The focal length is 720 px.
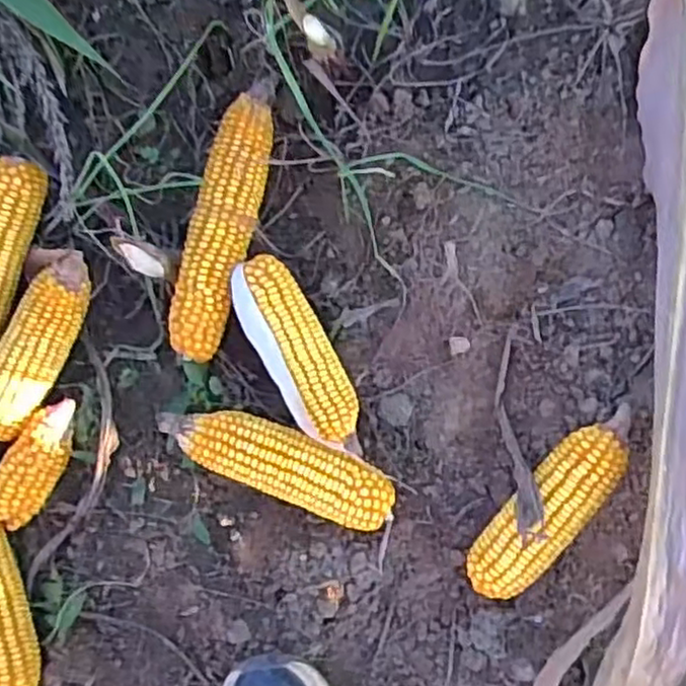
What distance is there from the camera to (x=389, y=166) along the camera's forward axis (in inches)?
22.24

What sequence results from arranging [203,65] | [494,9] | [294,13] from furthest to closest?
[203,65], [494,9], [294,13]

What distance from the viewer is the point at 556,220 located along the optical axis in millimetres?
549

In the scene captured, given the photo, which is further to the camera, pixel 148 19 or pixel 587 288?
pixel 148 19

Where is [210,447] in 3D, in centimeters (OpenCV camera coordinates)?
(-10.0, 7.9, 54.7)

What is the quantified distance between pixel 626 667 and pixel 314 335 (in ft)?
1.059

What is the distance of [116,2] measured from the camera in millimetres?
618

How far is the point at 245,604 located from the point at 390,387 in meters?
0.214

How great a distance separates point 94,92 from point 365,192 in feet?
0.798

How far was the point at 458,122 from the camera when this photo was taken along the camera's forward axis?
1.844ft

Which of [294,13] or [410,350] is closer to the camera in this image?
[294,13]

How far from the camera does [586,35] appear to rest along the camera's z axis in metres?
0.532

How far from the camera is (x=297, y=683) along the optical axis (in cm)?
55.2

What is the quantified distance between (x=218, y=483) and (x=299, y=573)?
3.93 inches

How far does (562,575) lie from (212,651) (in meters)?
0.292

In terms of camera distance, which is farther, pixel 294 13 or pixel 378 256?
pixel 378 256

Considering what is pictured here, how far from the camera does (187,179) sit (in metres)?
0.600

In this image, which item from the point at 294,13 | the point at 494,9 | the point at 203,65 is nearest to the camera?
the point at 294,13

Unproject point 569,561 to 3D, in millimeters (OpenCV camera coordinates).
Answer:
(178, 171, 557)

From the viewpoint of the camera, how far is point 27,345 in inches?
23.27

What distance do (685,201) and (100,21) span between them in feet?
1.610

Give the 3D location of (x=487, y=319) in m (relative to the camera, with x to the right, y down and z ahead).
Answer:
(0.113, -0.018, 0.563)

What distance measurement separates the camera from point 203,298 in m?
0.562
